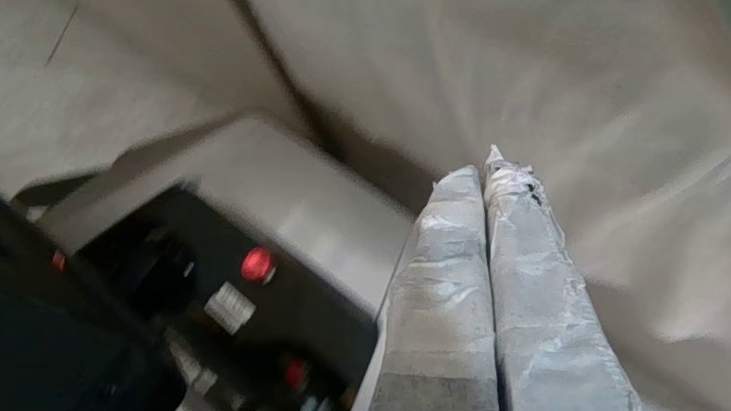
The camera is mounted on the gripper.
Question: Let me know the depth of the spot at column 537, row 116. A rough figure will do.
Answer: 13 inches

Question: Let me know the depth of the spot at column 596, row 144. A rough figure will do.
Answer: 12 inches

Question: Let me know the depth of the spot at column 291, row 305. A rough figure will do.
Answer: 22 inches

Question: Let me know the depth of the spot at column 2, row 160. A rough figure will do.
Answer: 41 inches

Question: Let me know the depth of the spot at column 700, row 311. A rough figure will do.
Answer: 13 inches

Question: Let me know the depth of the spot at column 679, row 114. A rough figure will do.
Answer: 11 inches

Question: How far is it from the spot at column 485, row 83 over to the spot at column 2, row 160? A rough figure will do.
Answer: 38 inches

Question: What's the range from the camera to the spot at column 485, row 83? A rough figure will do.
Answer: 13 inches

